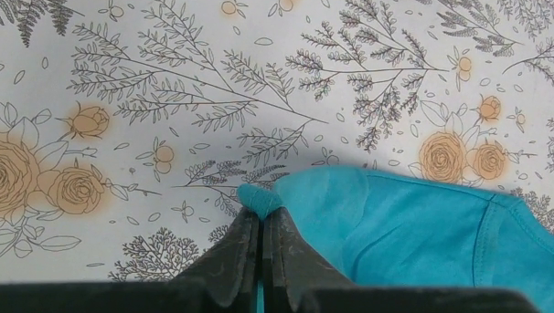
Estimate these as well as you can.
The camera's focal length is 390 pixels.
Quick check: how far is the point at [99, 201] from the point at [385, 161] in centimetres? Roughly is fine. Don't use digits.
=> eighteen centimetres
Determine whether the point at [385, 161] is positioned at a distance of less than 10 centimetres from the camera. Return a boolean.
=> false
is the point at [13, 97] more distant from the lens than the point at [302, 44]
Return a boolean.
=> false
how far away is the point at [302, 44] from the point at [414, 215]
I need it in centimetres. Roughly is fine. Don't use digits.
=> fourteen centimetres
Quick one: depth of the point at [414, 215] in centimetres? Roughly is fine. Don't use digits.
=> twenty-seven centimetres
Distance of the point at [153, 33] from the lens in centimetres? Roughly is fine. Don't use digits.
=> twenty-three centimetres
